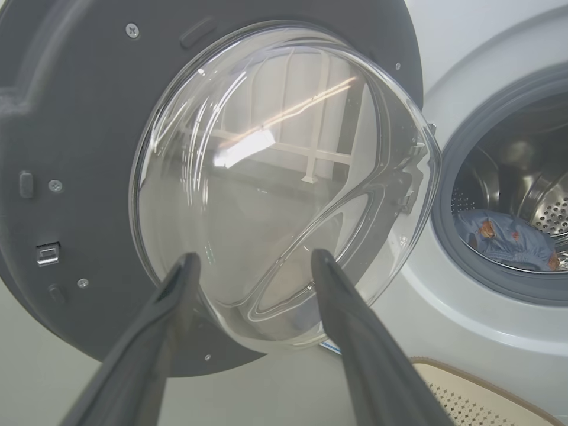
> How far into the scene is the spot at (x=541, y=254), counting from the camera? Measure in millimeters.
Maybe 504 mm.
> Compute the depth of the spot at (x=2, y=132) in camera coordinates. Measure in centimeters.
I'd say 12.5 cm.
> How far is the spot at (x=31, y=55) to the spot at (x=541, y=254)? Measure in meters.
Close to 0.689 m.
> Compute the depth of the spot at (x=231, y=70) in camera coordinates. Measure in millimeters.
It's 178 mm away.
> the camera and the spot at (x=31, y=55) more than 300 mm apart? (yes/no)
No
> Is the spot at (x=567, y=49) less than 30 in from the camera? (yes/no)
Yes
